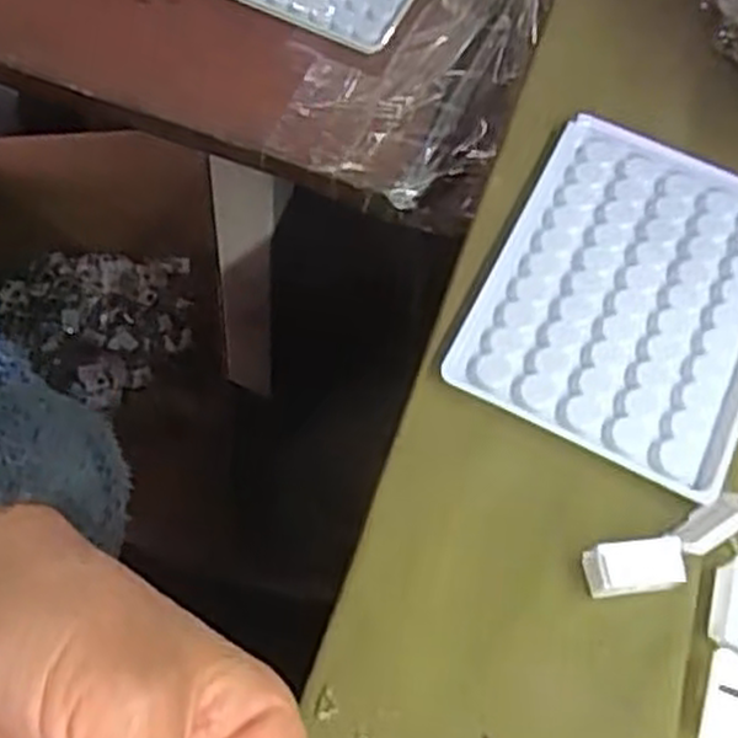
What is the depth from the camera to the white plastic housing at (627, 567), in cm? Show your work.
Edges: (583, 574), (684, 561)
True size across the view ~ 3.0 cm
Apparent size = sqrt((684 - 583)**2 + (574 - 561)**2) = 102 px
Focal length ~ 930 px
Depth = focal length * true size / apparent size = 930 * 3.0 / 102 = 27.4 cm
